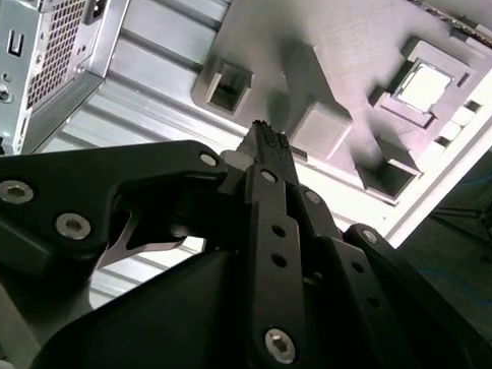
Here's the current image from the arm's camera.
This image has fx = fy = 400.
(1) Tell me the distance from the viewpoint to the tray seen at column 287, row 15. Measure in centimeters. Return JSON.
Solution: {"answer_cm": 31.9}
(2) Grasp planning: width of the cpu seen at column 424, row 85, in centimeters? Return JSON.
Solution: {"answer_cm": 3.6}
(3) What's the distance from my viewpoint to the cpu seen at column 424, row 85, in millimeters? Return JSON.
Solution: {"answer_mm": 331}
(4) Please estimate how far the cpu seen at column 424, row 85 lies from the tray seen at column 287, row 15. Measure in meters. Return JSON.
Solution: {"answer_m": 0.127}
